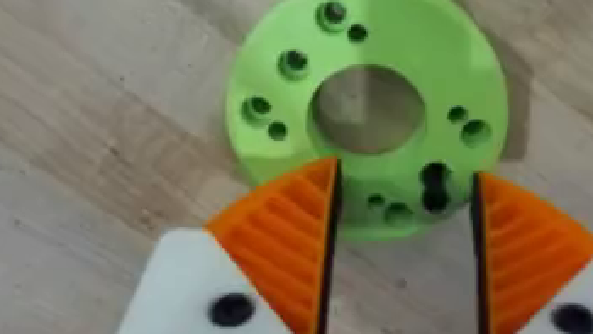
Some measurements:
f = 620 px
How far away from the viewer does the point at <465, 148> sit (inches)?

approx. 7.6 inches

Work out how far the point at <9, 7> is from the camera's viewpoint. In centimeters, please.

approx. 21.3 centimeters

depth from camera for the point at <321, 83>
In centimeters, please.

approx. 20.8 centimeters

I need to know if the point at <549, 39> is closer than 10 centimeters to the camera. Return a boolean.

false

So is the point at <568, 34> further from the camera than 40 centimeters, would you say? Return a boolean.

false

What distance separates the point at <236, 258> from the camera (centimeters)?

approx. 16.6 centimeters

